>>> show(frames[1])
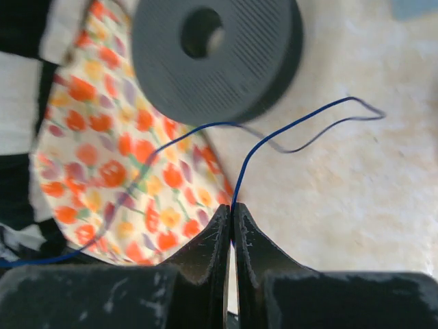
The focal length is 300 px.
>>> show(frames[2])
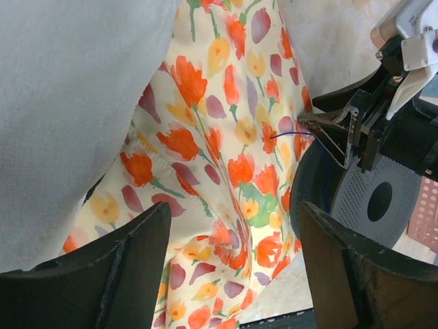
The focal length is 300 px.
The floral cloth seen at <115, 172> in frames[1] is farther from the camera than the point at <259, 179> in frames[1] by 7.5 cm.
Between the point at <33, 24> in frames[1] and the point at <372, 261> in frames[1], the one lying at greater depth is the point at <33, 24> in frames[1].
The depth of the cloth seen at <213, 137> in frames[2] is 28.7 cm.
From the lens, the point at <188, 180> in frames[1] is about 39.6 cm away.
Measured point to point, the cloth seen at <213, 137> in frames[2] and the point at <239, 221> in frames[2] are 8.5 cm apart.
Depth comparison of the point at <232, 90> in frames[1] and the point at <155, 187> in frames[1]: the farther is the point at <155, 187> in frames[1].
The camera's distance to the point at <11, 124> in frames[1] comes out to 44.6 cm.
